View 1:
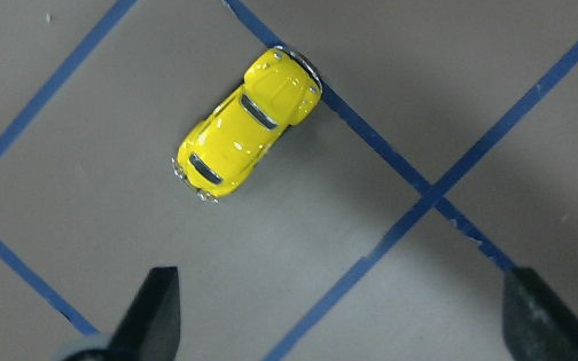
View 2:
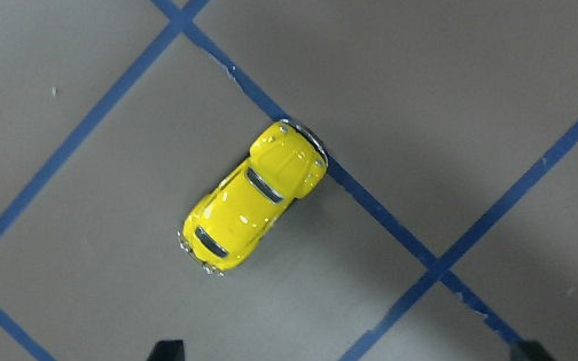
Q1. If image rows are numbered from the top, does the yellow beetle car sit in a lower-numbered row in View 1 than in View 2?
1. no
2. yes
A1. 2. yes

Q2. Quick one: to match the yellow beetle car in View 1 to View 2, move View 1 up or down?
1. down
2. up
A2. 1. down

